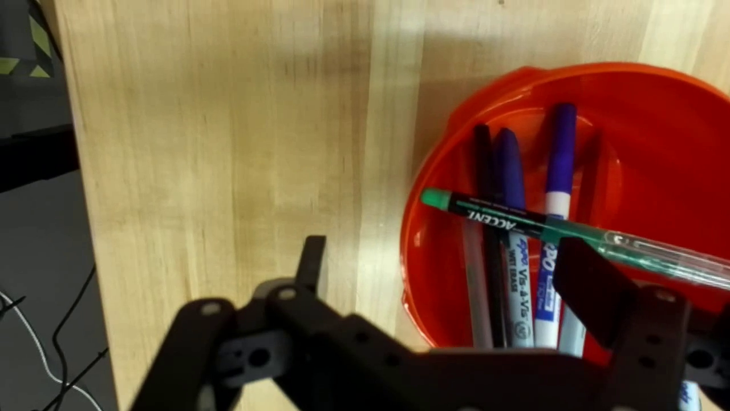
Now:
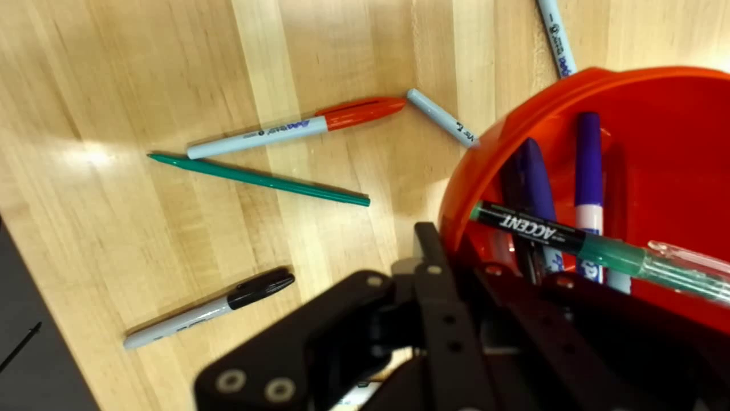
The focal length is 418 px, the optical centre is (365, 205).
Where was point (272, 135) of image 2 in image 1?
hidden
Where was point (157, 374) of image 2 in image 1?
out of view
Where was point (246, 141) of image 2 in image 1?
hidden
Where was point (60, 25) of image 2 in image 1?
[208, 235]
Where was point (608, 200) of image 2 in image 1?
moved
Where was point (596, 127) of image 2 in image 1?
moved
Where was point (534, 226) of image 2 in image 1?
moved
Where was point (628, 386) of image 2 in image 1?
on the gripper
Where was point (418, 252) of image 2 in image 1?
on the gripper
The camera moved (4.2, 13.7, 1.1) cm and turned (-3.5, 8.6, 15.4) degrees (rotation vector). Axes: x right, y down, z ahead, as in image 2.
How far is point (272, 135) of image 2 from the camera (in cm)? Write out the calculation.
In image 1: hidden, so can't triangulate
Depth by eye ≈ 26.7 cm
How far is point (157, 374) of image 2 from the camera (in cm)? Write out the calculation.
In image 1: out of view, so can't triangulate
Depth by eye ≈ 33.4 cm
